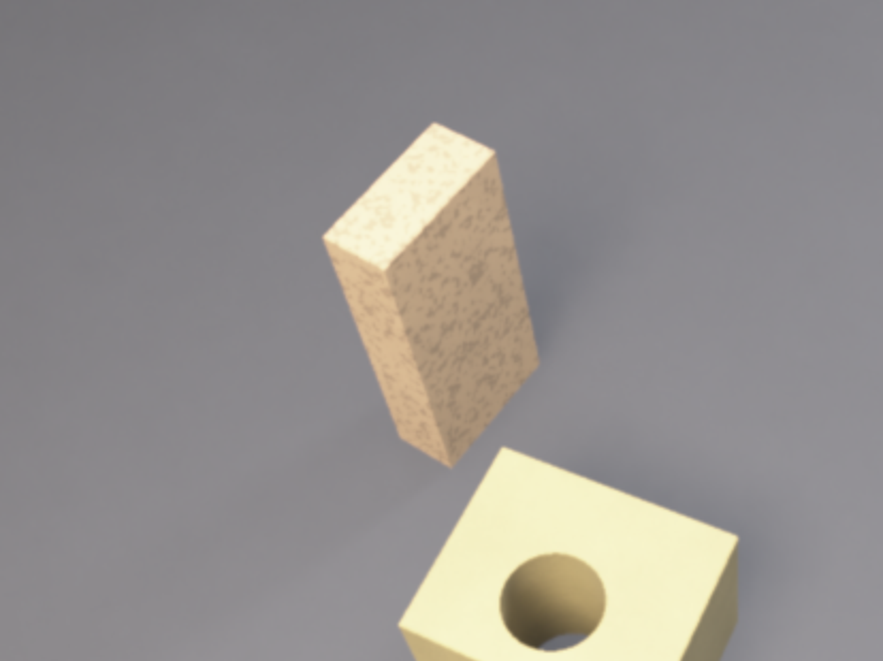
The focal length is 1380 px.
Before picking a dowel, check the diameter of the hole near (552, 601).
1.4in

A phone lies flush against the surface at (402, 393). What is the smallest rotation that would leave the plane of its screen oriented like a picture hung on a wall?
0 degrees

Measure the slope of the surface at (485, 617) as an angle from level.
0 degrees

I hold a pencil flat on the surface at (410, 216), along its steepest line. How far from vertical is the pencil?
89 degrees

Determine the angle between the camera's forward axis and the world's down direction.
38 degrees

